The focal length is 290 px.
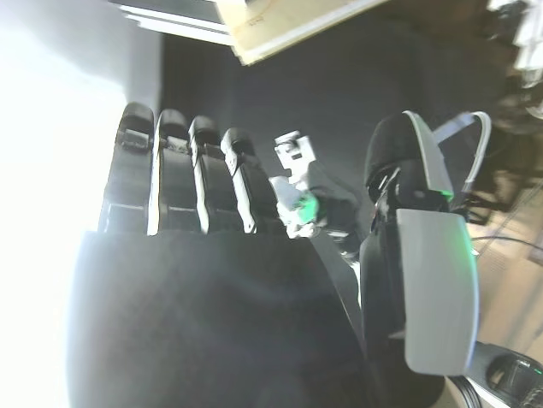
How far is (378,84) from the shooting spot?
0.82 metres

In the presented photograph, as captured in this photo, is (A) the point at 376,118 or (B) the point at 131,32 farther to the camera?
(A) the point at 376,118

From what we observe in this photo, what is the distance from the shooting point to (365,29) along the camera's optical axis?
0.80 metres

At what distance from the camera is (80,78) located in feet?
1.75

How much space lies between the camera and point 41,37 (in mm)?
450

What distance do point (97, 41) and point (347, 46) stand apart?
60.9 centimetres

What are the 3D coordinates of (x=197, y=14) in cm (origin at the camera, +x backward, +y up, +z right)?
(-36.7, 23.4, -9.1)

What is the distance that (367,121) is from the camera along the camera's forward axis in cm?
83.4

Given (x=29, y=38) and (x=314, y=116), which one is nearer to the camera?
(x=29, y=38)

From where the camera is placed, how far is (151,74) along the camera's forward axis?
0.70 m

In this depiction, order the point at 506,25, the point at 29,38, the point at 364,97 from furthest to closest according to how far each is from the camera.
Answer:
the point at 364,97, the point at 506,25, the point at 29,38

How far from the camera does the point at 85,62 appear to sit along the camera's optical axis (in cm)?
53.2

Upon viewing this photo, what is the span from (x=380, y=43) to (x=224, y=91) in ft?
1.48

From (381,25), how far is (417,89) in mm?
201

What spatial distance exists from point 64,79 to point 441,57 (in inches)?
35.69

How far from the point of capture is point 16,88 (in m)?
0.44

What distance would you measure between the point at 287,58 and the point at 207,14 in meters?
0.48

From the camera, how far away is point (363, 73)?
815 mm

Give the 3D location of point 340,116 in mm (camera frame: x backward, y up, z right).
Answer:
(-835, 251, 200)

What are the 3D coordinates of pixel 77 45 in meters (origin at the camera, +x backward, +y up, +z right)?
(-0.506, 0.272, -0.334)

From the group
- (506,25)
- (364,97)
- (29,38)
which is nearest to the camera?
(29,38)

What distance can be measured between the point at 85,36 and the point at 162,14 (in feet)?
0.81

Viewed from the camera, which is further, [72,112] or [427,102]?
[427,102]
